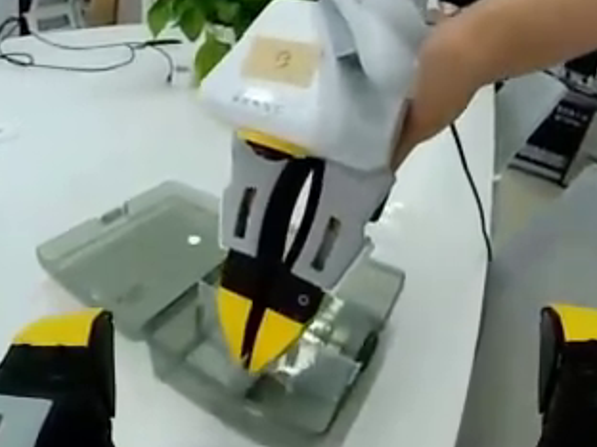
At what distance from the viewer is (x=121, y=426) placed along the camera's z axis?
0.651 ft

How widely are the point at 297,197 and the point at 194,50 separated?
0.897m

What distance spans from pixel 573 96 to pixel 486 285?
269.3 centimetres

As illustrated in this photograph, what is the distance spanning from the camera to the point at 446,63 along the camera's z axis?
0.180 metres

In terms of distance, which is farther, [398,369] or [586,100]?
[586,100]

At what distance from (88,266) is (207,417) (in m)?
0.133

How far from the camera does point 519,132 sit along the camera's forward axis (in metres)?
1.041

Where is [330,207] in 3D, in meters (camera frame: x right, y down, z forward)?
(0.014, -0.007, 0.182)

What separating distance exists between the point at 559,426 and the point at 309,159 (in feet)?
0.511

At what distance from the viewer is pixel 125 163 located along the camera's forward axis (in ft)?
1.429

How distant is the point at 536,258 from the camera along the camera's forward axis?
0.332 m

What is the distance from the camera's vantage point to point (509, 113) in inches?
46.65

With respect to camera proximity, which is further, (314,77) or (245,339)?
(245,339)

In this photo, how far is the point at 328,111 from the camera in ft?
0.395

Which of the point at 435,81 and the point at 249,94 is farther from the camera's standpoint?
the point at 435,81

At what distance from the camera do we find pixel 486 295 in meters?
0.371

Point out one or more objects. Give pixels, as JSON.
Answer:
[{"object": "box", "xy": [351, 352]}]

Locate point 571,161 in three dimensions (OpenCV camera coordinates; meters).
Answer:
(1.956, -0.353, 2.400)
